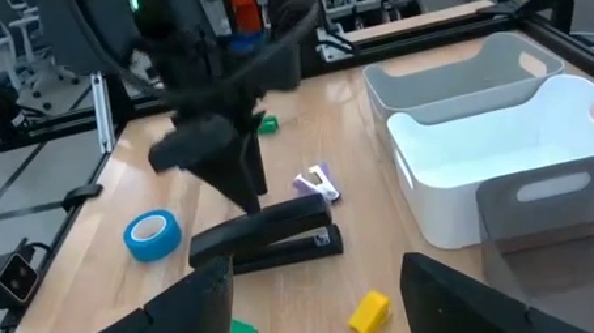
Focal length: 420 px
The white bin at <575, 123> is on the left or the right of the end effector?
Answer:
right
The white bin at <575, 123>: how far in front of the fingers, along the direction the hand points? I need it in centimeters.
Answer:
33cm
